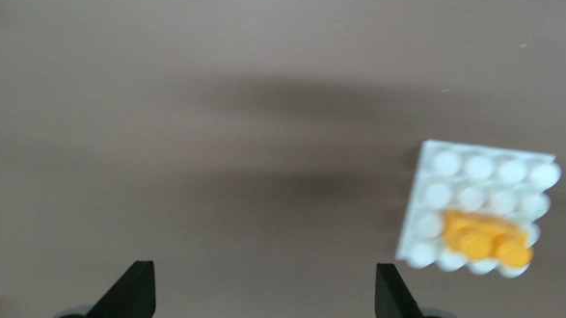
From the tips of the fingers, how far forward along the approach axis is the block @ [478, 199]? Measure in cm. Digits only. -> 18
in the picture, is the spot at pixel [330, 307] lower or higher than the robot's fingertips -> lower
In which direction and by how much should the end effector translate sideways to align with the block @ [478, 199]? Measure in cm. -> 19 right
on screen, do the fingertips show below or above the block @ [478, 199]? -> below
